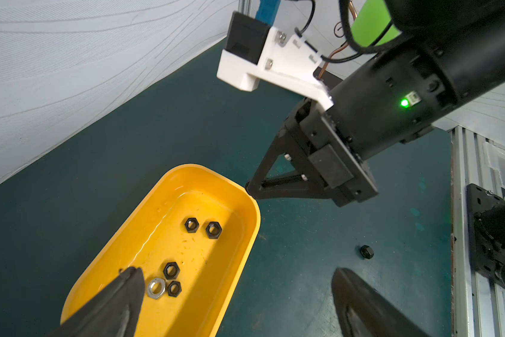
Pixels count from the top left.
how much left or right till im lined up with the silver nut near (156,284)
Measure in m. Round it.
left: 0.12
Tell me whether the jaws would still fall short of the small black nut near (174,288) once pushed 0.3 m along their axis. (Y/N)
N
Compute the x-y correction (end-effector frame, no approach) needed to point the gripper at the small black nut near (174,288). Measure in m. Round it.
left: 0.09 / down: 0.19
Along the approach direction, how far is the silver nut near (156,284) past the fingertips? Measure in m. Round it. Just the number.
0.12
